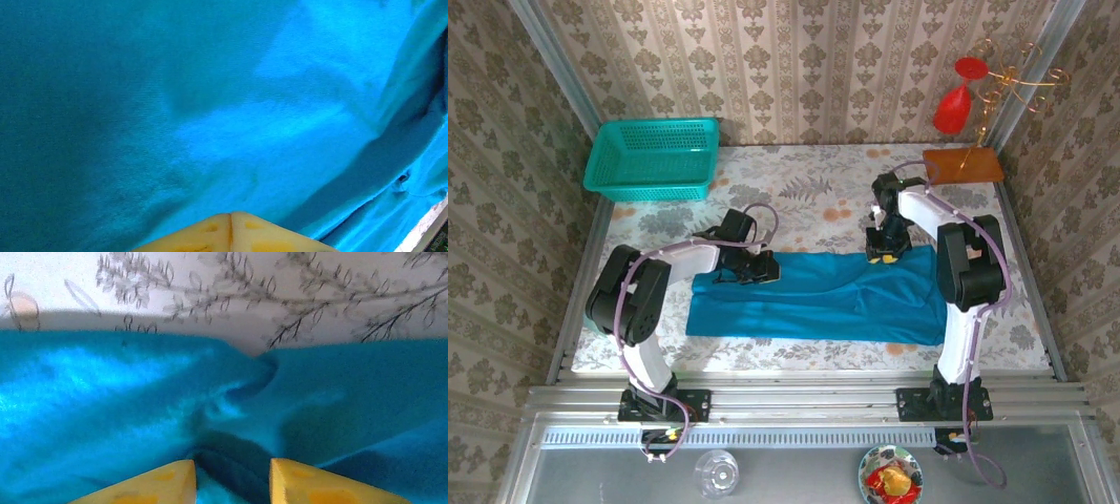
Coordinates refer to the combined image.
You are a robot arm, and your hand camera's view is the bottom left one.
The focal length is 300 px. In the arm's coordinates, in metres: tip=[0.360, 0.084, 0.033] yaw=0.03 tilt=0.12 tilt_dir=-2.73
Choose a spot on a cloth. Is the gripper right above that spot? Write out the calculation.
Cloth: pixel (96, 397)
Spot straight below the gripper: (235, 455)
Offset right in the image ≈ -0.048 m
Offset up in the image ≈ 0.016 m
Image right, in the arm's axes = (cos(yaw), sin(yaw)) = (cos(0.03), sin(0.03)) = (1.000, 0.030)
Image up, in the arm's axes = (-sin(yaw), cos(yaw)) = (-0.030, 1.000)
Move = offset right × image right + offset up × image up = -0.048 × (1.000, 0.030) + 0.016 × (-0.030, 1.000) = (-0.048, 0.015) m
Target = tip + move = (0.360, 0.084) + (-0.048, 0.015) = (0.312, 0.099) m
Distance to move = √((-0.048)² + 0.015²) = 0.050 m
Lined up (within 0.02 m)? 0.050 ≥ 0.02, so no
